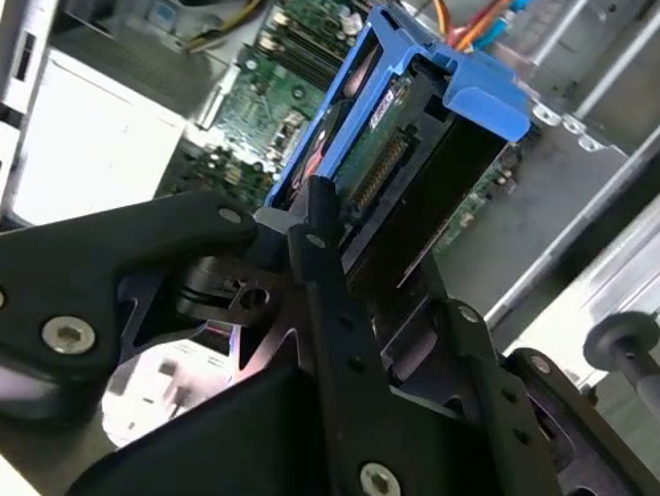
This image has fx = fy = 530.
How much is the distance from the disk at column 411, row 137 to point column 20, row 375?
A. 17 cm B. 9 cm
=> B
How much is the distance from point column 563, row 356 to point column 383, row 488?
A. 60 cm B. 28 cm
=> A
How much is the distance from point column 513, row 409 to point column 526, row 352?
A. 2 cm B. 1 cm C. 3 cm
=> C
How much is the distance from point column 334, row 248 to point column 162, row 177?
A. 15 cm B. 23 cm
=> B
